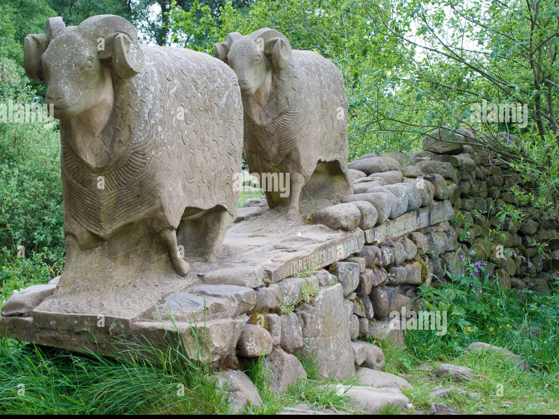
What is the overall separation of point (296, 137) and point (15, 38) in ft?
44.7

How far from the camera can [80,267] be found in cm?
410

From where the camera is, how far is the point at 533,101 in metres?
7.69

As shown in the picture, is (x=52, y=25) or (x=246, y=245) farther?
(x=246, y=245)

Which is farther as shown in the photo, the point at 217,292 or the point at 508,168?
the point at 508,168

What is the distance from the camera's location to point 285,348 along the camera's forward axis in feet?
14.5

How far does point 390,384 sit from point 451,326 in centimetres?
174

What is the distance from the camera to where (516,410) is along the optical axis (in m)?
4.74

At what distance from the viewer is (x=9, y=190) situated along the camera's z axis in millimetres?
8632

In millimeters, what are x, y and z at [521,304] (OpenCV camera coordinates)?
(2874, 1135, 8011)

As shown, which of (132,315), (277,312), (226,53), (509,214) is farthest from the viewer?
(509,214)

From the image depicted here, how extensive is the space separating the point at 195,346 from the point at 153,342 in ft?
0.74

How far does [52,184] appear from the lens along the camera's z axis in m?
9.29

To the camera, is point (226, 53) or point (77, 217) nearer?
point (77, 217)

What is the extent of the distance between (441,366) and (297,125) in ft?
7.70

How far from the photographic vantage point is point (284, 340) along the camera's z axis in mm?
4419

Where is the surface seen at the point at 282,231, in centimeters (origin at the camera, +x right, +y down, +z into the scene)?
(2, 19, 569)

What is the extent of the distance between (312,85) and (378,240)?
163 cm

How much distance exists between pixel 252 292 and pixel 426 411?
1.43m

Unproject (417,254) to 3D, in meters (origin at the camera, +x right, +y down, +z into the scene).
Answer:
(1.50, 0.49, 7.30)

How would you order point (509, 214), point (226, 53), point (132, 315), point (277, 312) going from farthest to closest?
point (509, 214)
point (226, 53)
point (277, 312)
point (132, 315)

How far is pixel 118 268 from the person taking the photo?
416 cm

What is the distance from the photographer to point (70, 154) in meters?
3.84
